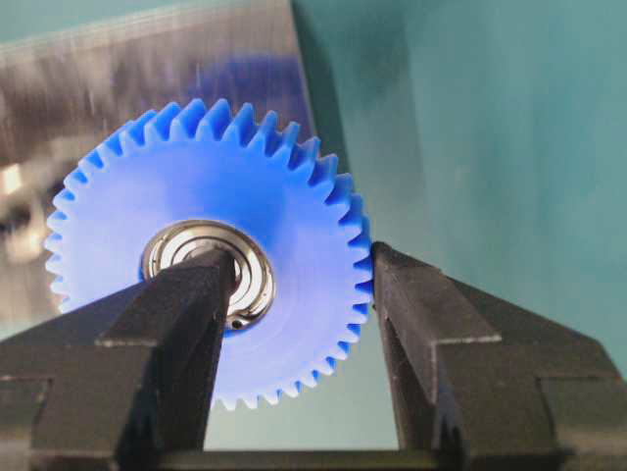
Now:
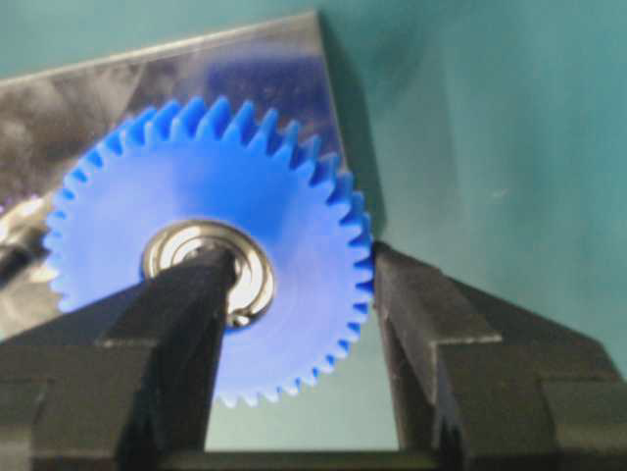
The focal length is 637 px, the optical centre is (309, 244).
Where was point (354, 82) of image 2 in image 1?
[325, 71]
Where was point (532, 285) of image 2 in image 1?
[492, 271]
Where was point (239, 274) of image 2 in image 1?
moved
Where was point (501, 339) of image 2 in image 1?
on the gripper
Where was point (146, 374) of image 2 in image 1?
on the gripper
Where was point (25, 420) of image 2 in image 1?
on the gripper
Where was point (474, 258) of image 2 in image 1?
[437, 244]
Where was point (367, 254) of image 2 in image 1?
on the gripper
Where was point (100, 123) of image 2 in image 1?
[81, 100]
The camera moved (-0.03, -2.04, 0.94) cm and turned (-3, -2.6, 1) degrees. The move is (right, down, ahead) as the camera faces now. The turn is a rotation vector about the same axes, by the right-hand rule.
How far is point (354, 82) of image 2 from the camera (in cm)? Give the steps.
In image 1: (325, 71)
Lens distortion: small
With the camera's turn undone = (325, 71) rotated by (3, 2.6, -1) degrees = (351, 34)
Disparity in y = 34 - 82 = -48 px
Pixels from centre = 34 - 244 = -210 px
Depth = (focal length * move down - pixels from centre * move ahead) / disparity = (637 * (-2.04) - (-210) * 0.94) / (-48) = (-1299.48 - (-197.4)) / (-48) = -1102.08 / (-48) = 23.0 cm
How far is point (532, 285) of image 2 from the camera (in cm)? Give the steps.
In image 1: (492, 271)
Lens distortion: small
With the camera's turn undone = (492, 271) rotated by (3, 2.6, -1) degrees = (524, 234)
Disparity in y = 234 - 285 = -51 px
Pixels from centre = 234 - 244 = -10 px
Depth = (focal length * move down - pixels from centre * move ahead) / disparity = (637 * (-2.04) - (-10) * 0.94) / (-51) = (-1299.48 - (-9.4)) / (-51) = -1290.08 / (-51) = 25.3 cm
